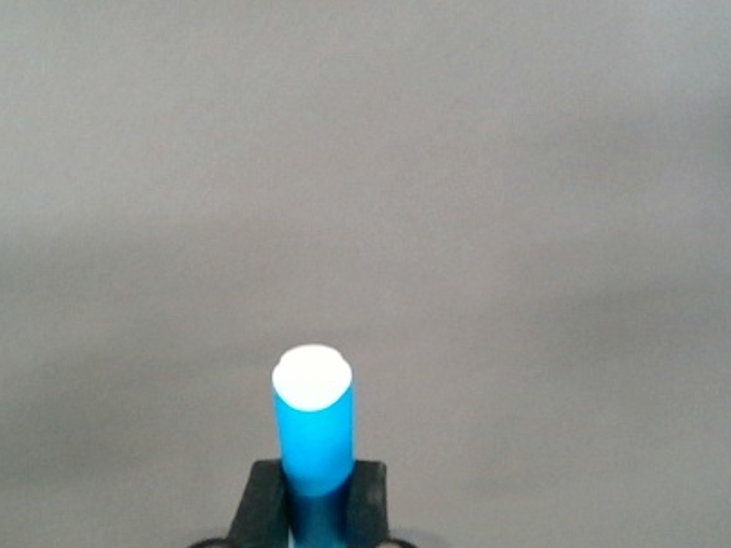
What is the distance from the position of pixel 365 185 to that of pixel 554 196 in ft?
0.271

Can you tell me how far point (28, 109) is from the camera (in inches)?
10.92

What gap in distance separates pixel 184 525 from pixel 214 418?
6.0 centimetres

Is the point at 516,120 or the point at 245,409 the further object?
the point at 245,409

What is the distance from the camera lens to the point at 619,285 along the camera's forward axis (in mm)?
321

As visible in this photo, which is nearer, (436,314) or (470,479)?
(436,314)

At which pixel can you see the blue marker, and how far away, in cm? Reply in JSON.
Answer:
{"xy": [312, 454], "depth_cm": 13.4}

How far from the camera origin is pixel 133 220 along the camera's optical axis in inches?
11.58

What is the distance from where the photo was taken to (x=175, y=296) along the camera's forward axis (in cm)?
30.6

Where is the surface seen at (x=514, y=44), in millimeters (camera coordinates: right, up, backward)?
(61, 94, -286)

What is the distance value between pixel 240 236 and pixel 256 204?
16 mm

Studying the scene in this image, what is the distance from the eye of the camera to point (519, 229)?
309mm

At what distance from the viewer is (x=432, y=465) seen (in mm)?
341

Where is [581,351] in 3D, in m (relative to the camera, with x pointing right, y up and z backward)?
(0.100, -0.036, -0.329)

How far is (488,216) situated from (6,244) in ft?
0.677

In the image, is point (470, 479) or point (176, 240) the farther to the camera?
point (470, 479)

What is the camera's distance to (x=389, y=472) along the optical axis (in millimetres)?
340

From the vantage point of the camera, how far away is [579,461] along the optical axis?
0.347 m
